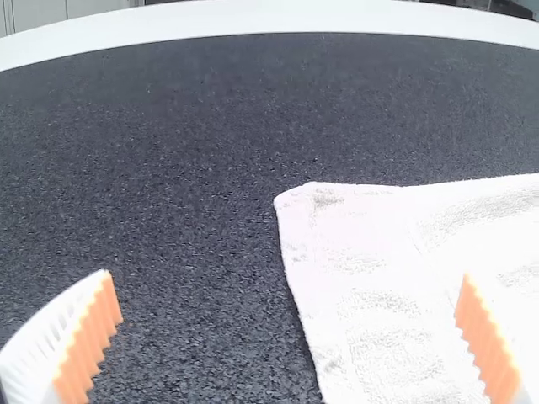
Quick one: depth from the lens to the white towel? 25.3 cm
